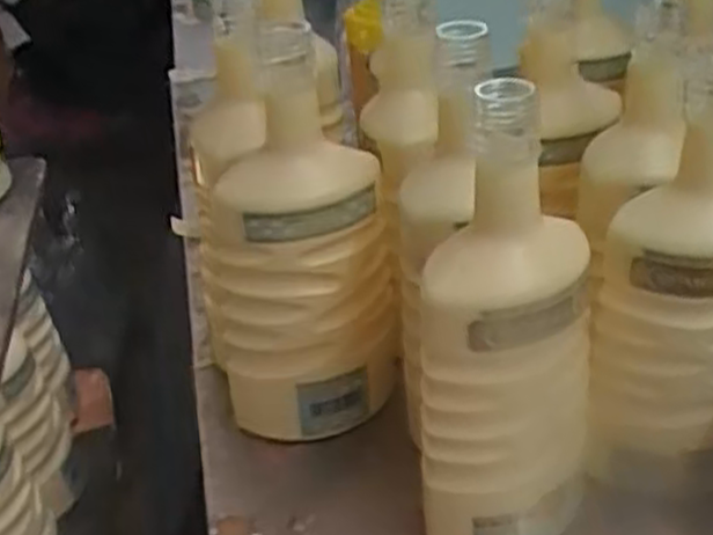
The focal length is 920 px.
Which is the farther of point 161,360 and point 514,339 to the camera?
point 161,360

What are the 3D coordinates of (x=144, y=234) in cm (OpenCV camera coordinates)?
(-32.1, -5.0, 144.2)

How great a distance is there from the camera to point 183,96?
3.189 ft

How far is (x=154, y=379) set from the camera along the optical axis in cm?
161.1

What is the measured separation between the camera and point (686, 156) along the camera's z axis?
46.6cm

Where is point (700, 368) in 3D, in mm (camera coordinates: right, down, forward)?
(184, 54, 479)

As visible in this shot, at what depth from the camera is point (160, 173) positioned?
132.9 centimetres

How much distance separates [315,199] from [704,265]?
0.682ft

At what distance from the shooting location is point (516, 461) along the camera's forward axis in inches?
18.57

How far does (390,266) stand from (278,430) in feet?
0.417

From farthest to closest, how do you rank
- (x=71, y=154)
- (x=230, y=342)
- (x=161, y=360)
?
(x=161, y=360) > (x=71, y=154) > (x=230, y=342)

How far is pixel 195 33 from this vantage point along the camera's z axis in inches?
43.00

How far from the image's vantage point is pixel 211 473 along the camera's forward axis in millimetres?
561

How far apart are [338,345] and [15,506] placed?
0.341m

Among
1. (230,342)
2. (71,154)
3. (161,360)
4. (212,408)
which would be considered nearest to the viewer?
(230,342)

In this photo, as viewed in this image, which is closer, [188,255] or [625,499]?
[625,499]

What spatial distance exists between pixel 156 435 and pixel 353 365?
116.1 centimetres

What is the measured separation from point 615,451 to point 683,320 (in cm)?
9.6

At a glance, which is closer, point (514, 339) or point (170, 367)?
point (514, 339)

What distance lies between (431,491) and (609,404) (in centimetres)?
11.3

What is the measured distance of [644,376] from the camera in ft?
1.608

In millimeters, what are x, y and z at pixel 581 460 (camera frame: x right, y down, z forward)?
(128, 109, 513)

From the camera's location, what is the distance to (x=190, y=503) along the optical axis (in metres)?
1.693
